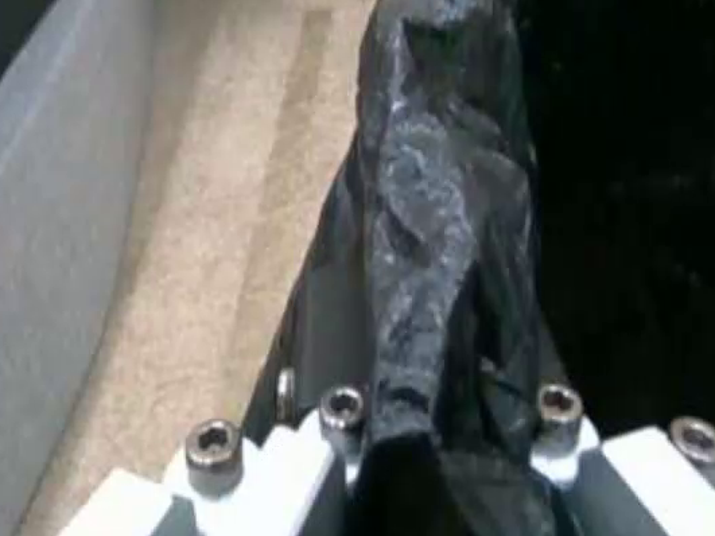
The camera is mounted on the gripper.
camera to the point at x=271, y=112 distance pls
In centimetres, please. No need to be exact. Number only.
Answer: 80
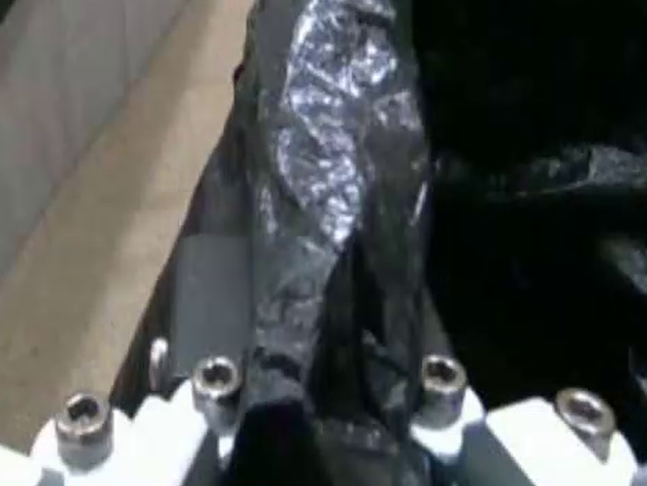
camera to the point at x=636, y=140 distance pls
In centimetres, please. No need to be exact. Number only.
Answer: 21
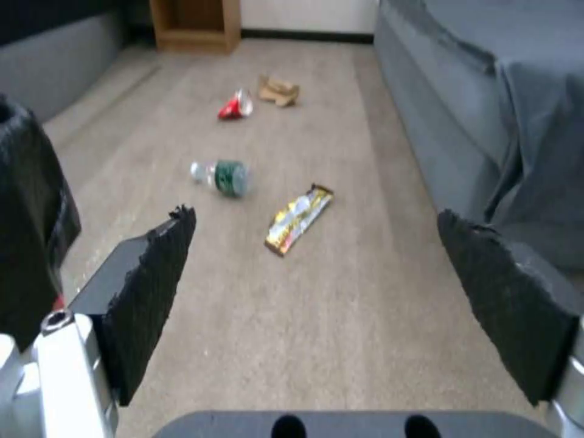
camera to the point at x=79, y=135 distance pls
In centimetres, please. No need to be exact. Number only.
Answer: 94
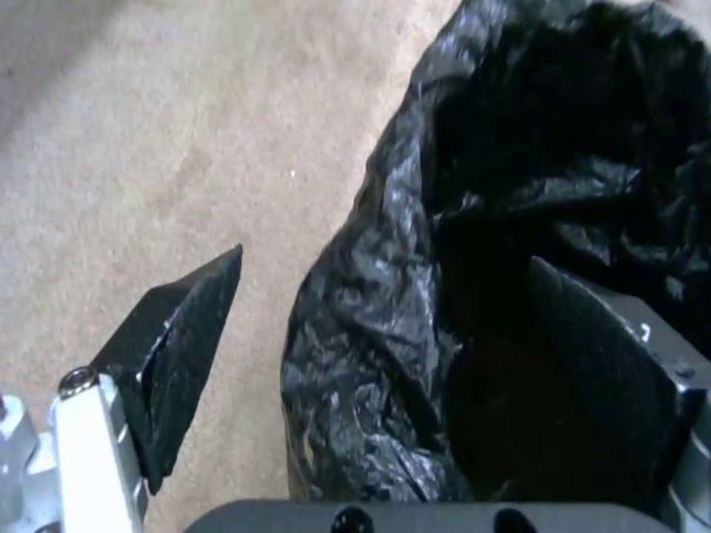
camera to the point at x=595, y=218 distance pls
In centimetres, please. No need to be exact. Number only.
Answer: 21
